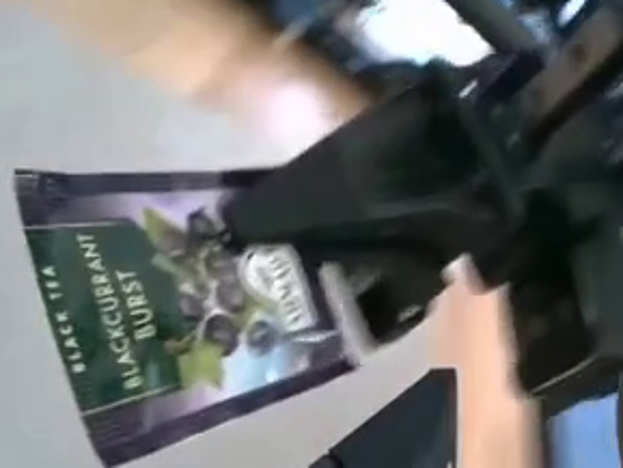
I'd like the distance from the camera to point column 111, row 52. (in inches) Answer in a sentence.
Relative to the camera, point column 111, row 52 sits at a depth of 19.7 in.
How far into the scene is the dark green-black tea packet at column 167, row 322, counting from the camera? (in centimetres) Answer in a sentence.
The range from the camera to the dark green-black tea packet at column 167, row 322 is 17.4 cm.
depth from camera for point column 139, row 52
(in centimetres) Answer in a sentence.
Measured from the camera, point column 139, row 52 is 52.0 cm away.
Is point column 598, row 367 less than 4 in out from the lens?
Nope
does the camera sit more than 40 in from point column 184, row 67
Nope
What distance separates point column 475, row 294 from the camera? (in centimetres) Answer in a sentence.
The camera sees point column 475, row 294 at a depth of 58.3 cm.
